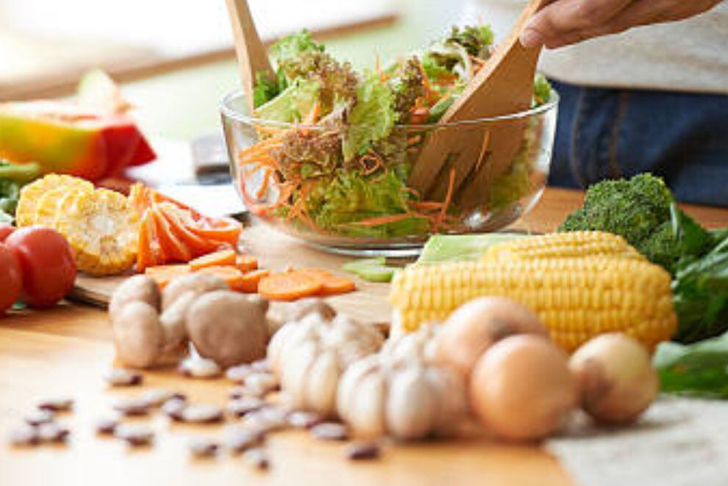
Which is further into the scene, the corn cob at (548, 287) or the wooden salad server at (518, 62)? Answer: wooden salad server
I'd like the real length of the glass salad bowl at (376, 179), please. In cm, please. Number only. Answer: 19.3
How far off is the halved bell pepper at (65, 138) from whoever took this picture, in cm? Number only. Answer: 190.2
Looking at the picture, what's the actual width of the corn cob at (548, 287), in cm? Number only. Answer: 5.4
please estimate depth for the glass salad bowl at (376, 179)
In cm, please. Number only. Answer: 166.5
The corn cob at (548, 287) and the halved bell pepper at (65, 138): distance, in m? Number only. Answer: 0.539
